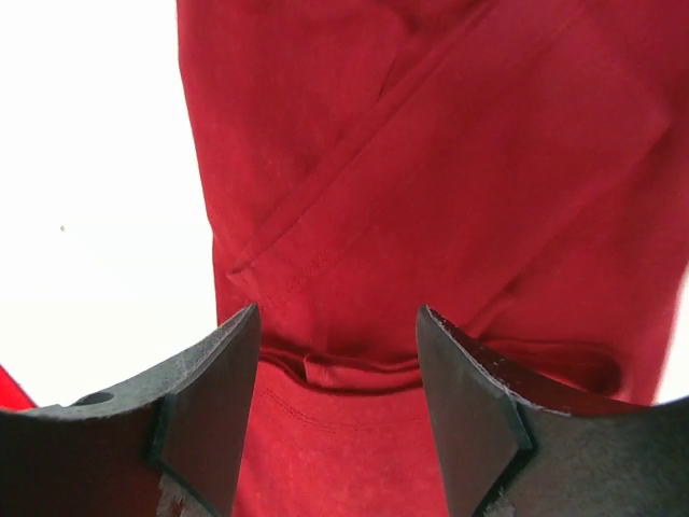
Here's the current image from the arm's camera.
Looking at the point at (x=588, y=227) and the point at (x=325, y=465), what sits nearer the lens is the point at (x=588, y=227).
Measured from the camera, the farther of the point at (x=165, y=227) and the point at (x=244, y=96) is the point at (x=165, y=227).
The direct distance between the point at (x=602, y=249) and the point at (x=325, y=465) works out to 17.8 cm.
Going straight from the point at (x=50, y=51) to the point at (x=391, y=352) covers 24.5 cm.
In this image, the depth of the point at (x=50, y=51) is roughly 22.8 cm.
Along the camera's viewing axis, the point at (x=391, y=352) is 20.3 cm out.
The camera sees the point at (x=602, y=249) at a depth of 17.3 cm.
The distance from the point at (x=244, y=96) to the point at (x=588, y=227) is 16.1 cm.
